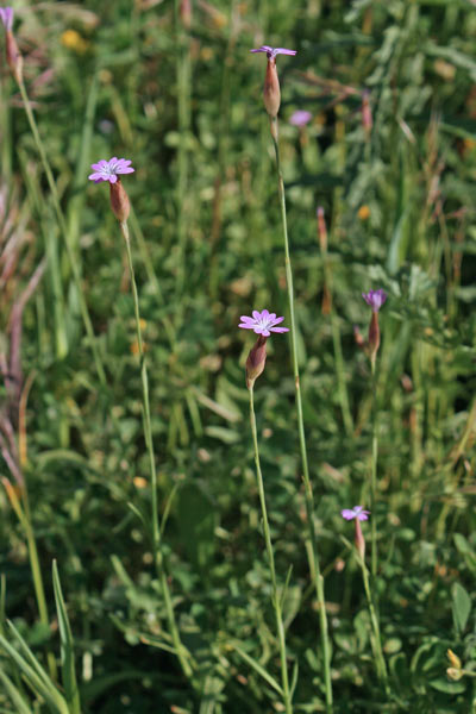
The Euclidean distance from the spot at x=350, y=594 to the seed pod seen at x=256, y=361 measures 11.4 cm.
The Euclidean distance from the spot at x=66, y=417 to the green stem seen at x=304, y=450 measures 13.3 cm.
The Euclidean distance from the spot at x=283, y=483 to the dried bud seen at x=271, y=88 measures 12.1 cm.
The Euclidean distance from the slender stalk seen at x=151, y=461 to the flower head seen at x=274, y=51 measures 9.4 cm.
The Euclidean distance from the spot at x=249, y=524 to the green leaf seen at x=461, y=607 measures 8.6 cm.
